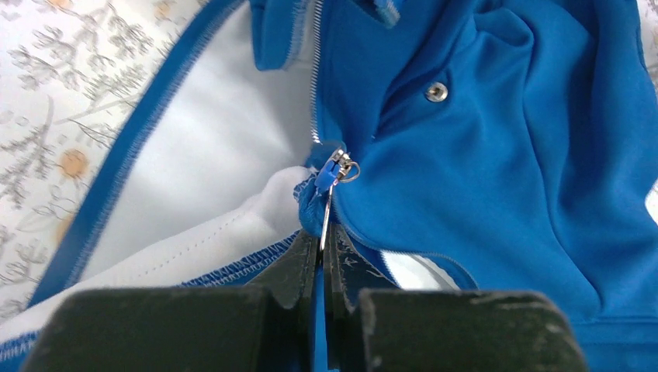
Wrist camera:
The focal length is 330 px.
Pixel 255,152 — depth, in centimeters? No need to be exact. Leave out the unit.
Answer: 28
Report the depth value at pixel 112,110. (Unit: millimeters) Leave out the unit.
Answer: 261
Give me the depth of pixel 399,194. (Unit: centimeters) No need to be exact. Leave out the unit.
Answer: 28
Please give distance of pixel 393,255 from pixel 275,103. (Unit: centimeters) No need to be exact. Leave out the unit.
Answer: 16
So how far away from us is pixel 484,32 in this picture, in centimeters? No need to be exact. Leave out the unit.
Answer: 29
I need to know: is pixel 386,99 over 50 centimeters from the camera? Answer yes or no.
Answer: No
